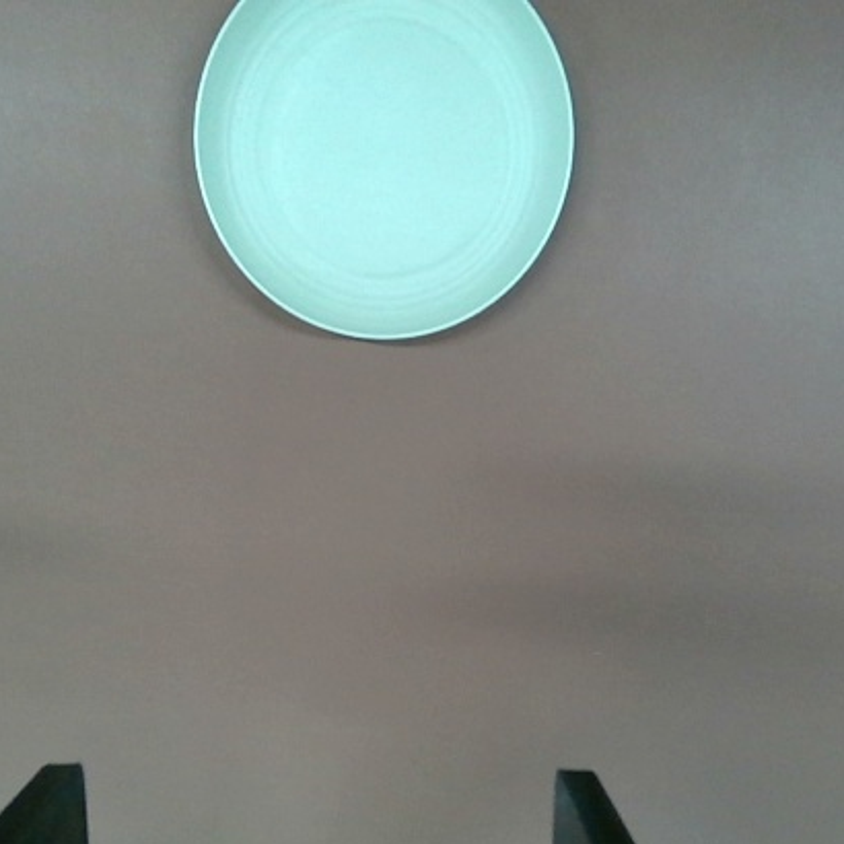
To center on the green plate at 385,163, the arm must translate right.
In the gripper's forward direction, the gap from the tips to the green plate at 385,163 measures 0.357 m.
